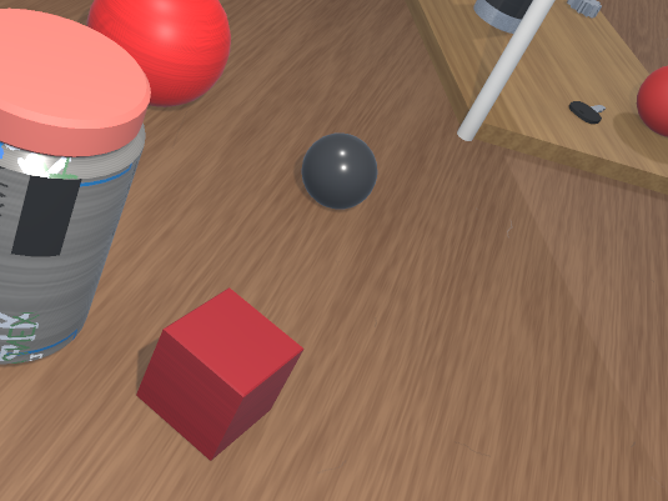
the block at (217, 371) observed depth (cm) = 32.9
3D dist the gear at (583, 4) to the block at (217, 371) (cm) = 75.3
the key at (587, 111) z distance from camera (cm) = 73.6
